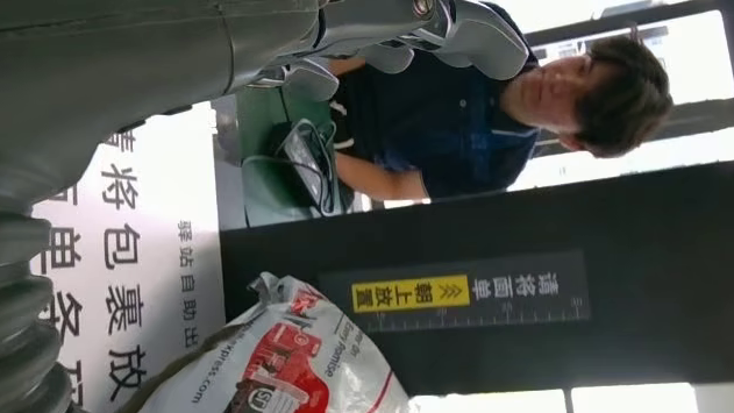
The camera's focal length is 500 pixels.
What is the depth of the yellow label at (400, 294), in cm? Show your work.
Actual size ≈ 8.9 cm
Endpoints: (353, 299), (468, 289)
Size in the image = √((468 - 353)² + (299 - 289)²) = 115 px
Depth = focal length · actual size / size in the image = 500 · 8.9 / 115 = 38.7 cm
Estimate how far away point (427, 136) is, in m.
1.150
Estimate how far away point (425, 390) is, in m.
0.370
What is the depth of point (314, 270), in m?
0.400
